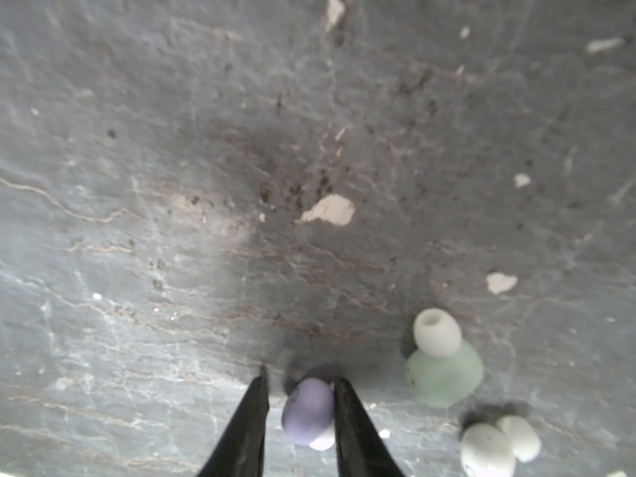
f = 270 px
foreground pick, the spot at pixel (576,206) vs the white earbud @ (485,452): The spot at pixel (576,206).
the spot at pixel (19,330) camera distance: 8.8 cm.
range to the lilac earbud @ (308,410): 8.5 cm.
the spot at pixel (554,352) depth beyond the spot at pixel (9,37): 3.5 cm.
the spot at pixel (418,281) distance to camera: 7.8 cm.
